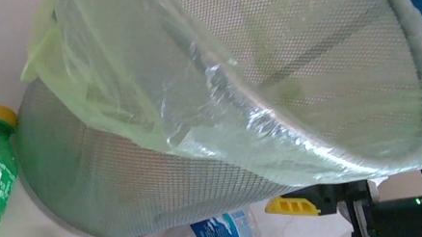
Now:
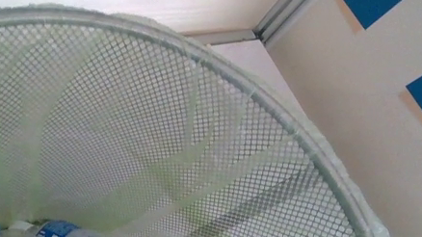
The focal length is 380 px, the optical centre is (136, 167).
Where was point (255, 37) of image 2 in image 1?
hidden
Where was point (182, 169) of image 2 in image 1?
[278, 15]
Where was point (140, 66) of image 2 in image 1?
out of view
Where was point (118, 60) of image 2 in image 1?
out of view
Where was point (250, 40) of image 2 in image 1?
hidden
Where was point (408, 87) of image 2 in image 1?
out of view
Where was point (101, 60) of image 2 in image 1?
out of view
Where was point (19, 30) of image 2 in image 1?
out of view
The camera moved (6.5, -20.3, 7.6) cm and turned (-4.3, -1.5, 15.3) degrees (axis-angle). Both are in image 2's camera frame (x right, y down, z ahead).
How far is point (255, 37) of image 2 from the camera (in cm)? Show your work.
In image 1: hidden, so can't triangulate
Estimated depth ≈ 73.9 cm
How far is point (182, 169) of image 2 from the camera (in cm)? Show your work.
In image 1: (278, 15)
Lens distortion: small
Corrected for the turn = (278, 15) rotated by (4.3, 1.5, -15.3) degrees = (244, -56)
Disparity in y = -56 - 169 = -225 px
Pixels from centre = -56 - 167 = -223 px
Depth = (focal length * move down - pixels from centre * move ahead) / disparity = (380 * (-20.3) - (-223) * 7.6) / (-225) = (-7714 - (-1694.8)) / (-225) = -6019.2 / (-225) = 26.8 cm
